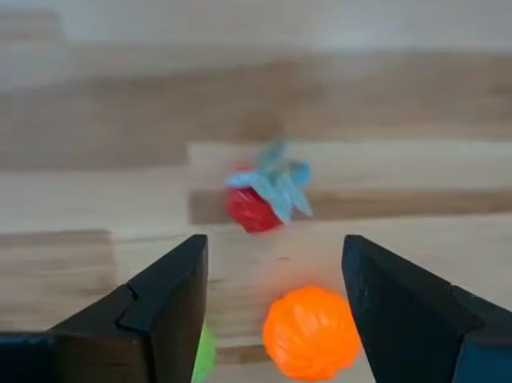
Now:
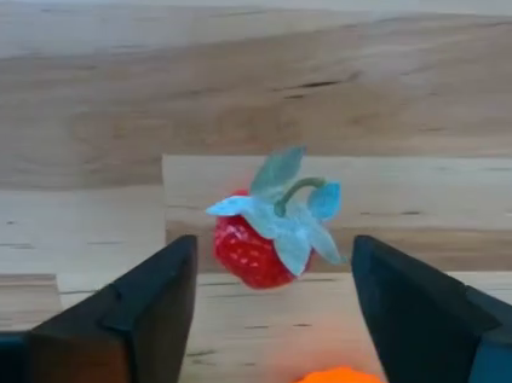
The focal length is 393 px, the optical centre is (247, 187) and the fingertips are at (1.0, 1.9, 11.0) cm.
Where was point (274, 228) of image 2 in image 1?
[269, 193]
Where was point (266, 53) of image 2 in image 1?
[261, 76]
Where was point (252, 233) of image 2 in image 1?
[254, 197]
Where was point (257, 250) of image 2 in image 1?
[257, 208]
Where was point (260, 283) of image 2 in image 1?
[258, 229]
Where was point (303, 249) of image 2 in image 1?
[288, 206]
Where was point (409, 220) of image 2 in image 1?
[355, 184]
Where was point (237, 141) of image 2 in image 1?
[240, 134]
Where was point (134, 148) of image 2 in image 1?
[168, 141]
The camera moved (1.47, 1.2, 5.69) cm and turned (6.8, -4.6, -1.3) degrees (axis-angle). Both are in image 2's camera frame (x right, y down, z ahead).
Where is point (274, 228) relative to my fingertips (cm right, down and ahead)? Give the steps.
Same point in image 1: (269, 193)
Lens distortion: small
Corrected for the turn = (269, 193) rotated by (-6.8, 4.6, 1.3) degrees = (301, 241)
Shift in x = 301 - 274 = 27 px
Pixels from centre = 301 - 247 = 54 px
Depth = (focal length × move right - pixels from centre × move ahead) / shift = (393 × 1.47 - 54 × 5.69) / 27 = (577.71 - 307.26) / 27 = 270.45 / 27 = 10.0 cm
Right of the camera = (x - centre x) × depth / focal length = (274 - 247) × 10.0 / 393 = 0.7 cm
Down from the camera = (y - centre y) × depth / focal length = (228 - 187) × 10.0 / 393 = 1.0 cm
From the fingertips = (right, down, depth) - fingertips = (0.7, 1.0, 10.0) - (1.0, 1.9, 11.0) = (-0.3, -0.9, -1.0) cm
Between the fingers? maybe
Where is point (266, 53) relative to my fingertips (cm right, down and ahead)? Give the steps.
Same point in image 1: (261, 76)
Lens distortion: small
Corrected for the turn = (261, 76) rotated by (-6.8, 4.6, 1.3) degrees = (294, 125)
Shift in y = 125 - 53 = 72 px
Pixels from centre = 125 - 187 = -62 px
Depth = (focal length × move down - pixels from centre × move ahead) / shift = (393 × 1.2 - (-62) × 5.69) / 72 = (471.6 - (-352.78)) / 72 = 824.38 / 72 = 11.4 cm
Right of the camera = (x - centre x) × depth / focal length = (266 - 247) × 11.4 / 393 = 0.6 cm
Down from the camera = (y - centre y) × depth / focal length = (53 - 187) × 11.4 / 393 = -3.9 cm
From the fingertips = (right, down, depth) - fingertips = (0.6, -3.9, 11.4) - (1.0, 1.9, 11.0) = (-0.4, -5.8, 0.4) cm
Between the fingers? no
